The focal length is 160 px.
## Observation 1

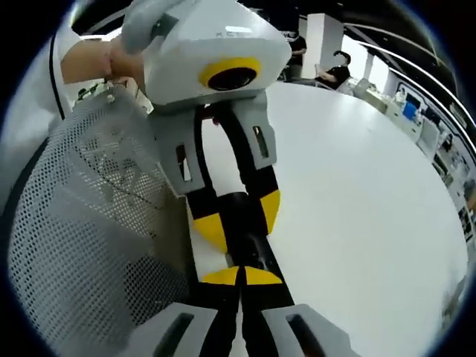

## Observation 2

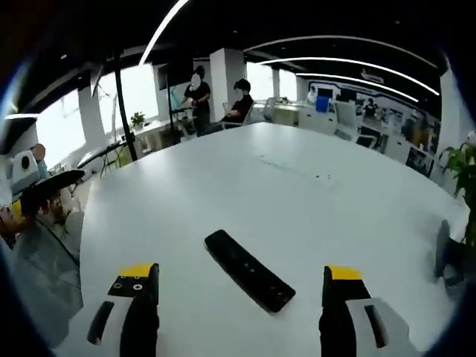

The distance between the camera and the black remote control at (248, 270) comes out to 18.5 cm.
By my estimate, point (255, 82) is 411.2 cm from the camera.
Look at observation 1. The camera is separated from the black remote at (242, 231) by 15.6 cm.
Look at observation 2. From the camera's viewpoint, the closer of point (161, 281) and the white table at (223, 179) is point (161, 281).
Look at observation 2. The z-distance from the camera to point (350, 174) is 39.1 cm.
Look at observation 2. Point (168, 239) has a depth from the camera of 24.5 cm.
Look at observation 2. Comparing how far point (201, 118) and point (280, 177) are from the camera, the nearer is point (280, 177).
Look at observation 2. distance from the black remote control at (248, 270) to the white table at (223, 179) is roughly 26.5 cm
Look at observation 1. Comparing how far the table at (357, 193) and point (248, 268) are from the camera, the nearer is point (248, 268).
